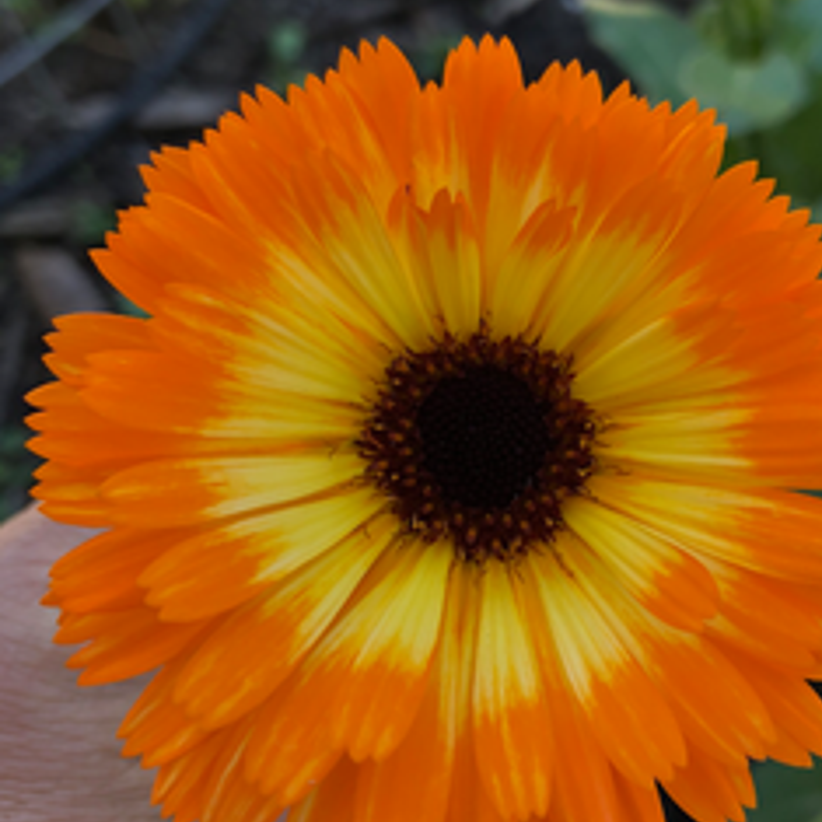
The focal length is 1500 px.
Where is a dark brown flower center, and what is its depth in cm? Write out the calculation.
Position in the image: (480, 442)
Edges: (372, 407), (585, 477)
Span in the image = √((585 − 372)² + (477 − 407)²) = 224 px
True span ≈ 2.0 cm
Distance from the camera = focal length × true span / span in the image = 1500 × 2.0 / 224 = 13.4 cm
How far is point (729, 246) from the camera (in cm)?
11.6
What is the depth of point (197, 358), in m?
0.116
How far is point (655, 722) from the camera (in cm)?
11.5
